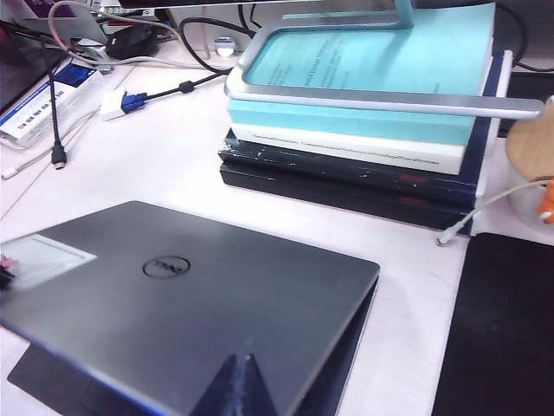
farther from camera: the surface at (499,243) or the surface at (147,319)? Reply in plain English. Measured from the camera, the farther of the surface at (499,243) and the surface at (147,319) is the surface at (499,243).
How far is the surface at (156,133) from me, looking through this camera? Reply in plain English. The z-distance from the camera to the surface at (156,133) is 0.606 metres.
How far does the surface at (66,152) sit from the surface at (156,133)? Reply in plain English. The direct distance between the surface at (156,133) and the surface at (66,152) works out to 0.157 metres.
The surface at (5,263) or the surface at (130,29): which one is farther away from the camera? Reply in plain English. When the surface at (5,263) and the surface at (130,29) are compared by camera distance, the farther is the surface at (130,29).
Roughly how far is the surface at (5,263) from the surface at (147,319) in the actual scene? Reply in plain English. Taking depth into account, the surface at (5,263) and the surface at (147,319) are 0.153 metres apart.
